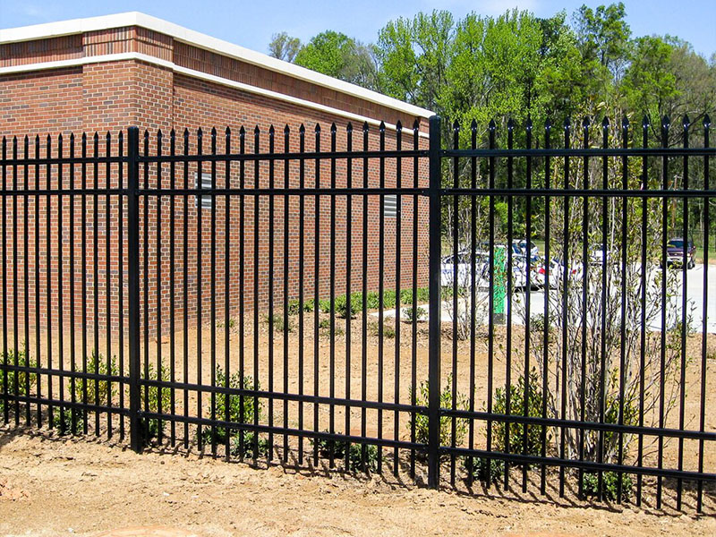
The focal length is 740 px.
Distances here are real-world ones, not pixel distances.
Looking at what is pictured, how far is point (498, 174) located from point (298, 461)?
26652 mm

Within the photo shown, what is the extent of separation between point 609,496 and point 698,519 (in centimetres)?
52

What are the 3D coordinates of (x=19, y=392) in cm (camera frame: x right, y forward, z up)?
(-296, 643, -108)

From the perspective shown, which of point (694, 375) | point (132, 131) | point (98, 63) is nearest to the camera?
point (132, 131)

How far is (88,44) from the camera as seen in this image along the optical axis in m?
11.5

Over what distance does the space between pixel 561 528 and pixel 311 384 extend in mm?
4392

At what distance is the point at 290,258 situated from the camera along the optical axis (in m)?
13.8

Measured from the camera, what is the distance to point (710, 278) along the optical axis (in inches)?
1017

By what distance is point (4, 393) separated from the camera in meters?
6.18

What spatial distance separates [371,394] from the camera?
25.7 ft

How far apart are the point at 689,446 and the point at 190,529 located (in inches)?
161

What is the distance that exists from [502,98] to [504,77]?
1.37 m

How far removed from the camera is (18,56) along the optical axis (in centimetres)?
1220

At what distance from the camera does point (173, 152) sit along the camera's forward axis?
5176 mm

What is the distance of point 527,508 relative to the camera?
441 centimetres

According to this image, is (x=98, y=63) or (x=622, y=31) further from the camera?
(x=622, y=31)

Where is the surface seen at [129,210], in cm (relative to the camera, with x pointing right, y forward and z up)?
(-170, 548, 43)

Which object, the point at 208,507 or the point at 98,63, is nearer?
the point at 208,507

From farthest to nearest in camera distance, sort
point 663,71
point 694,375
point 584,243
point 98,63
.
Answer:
point 663,71
point 98,63
point 694,375
point 584,243

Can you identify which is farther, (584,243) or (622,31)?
(622,31)

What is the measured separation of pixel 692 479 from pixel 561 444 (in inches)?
29.1

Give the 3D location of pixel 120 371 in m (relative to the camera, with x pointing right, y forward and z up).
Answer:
(-1.75, 5.41, -0.76)

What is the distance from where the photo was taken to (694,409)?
7242mm
